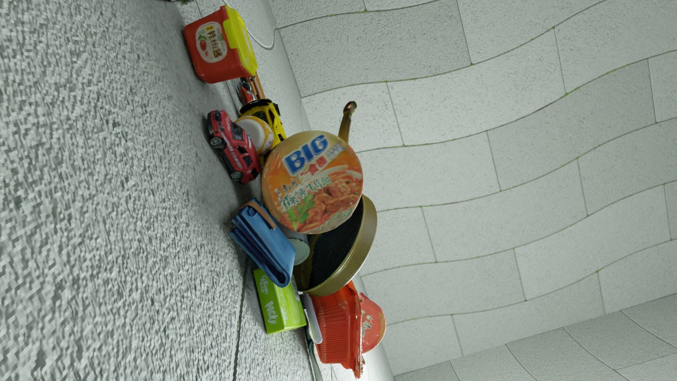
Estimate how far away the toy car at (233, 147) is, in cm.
66.5
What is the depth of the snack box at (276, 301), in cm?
69.3
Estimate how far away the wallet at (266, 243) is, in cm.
63.5
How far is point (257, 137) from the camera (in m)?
0.73
